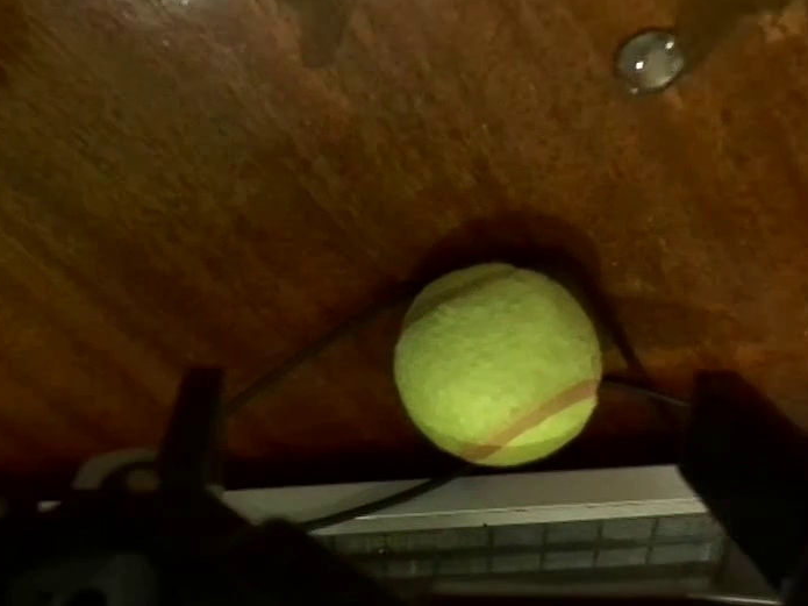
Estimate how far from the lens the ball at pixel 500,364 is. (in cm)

About 24 cm.

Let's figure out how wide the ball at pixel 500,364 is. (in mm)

About 62 mm.

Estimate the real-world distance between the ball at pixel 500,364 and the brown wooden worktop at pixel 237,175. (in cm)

About 10 cm.

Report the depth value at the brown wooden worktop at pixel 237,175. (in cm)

About 27 cm.

